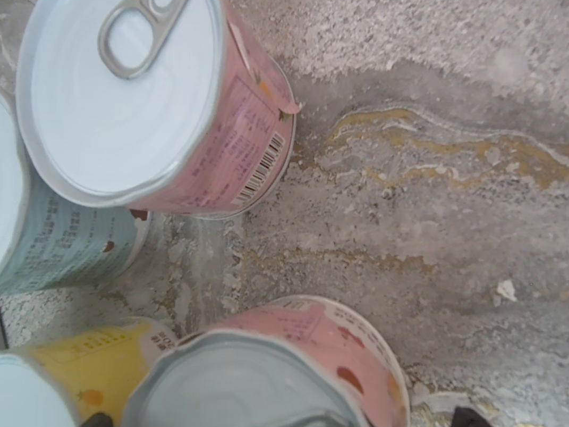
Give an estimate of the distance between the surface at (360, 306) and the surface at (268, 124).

approx. 7.2 cm

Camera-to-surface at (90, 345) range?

approx. 12.5 cm

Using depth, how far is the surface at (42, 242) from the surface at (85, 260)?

approx. 2.7 cm

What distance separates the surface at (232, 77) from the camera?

approx. 9.6 cm

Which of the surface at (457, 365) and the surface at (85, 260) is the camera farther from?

the surface at (85, 260)

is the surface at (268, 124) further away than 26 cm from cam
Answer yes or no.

no

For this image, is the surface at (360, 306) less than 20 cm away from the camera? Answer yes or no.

yes

